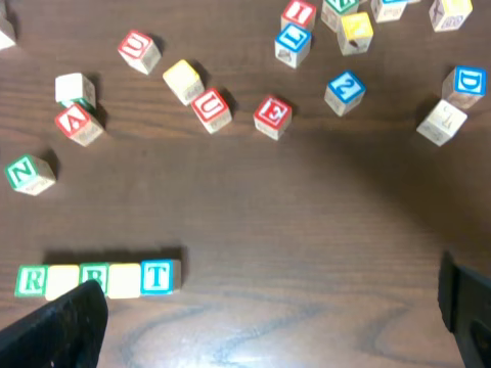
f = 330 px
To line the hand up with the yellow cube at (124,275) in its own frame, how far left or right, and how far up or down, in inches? Left by 5.2 in, down by 5.3 in
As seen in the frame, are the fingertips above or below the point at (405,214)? Below
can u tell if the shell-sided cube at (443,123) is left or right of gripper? Right
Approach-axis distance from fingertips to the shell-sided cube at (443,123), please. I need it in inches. 10.1 in
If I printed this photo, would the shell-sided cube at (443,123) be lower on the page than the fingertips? No
